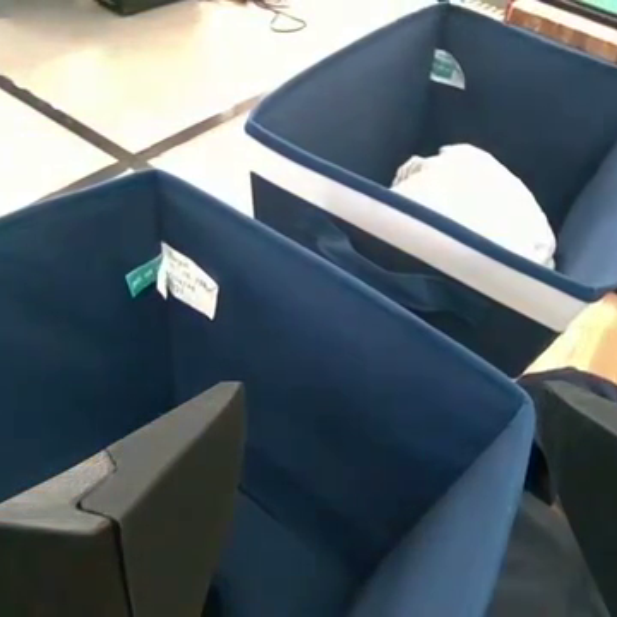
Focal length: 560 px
**In this wrist-cam shot, is the cloth at (458,180) on the left or the right side of the fingers?**
Right.

**Along the gripper's pointing direction, would the cloth at (458,180) lie beyond a 0.9 m advance?**
No.

